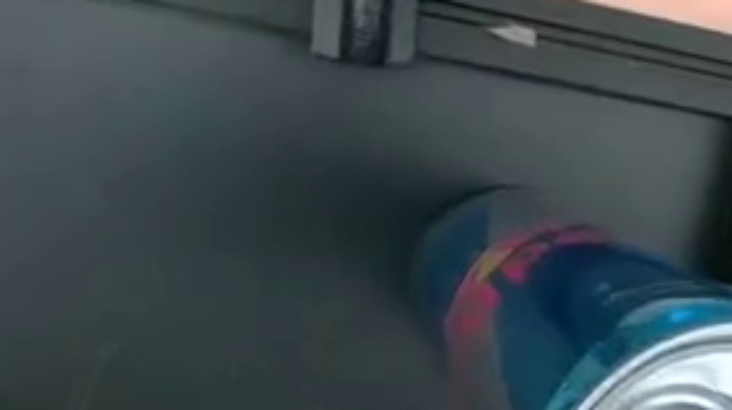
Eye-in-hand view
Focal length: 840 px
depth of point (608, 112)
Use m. ~0.226 m
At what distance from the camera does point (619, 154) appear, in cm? ~22.8 cm
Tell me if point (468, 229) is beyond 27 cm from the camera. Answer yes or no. no
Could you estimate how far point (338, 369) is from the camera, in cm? ~23.4 cm
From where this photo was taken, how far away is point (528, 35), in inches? ~8.1 in
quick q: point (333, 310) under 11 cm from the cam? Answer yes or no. no
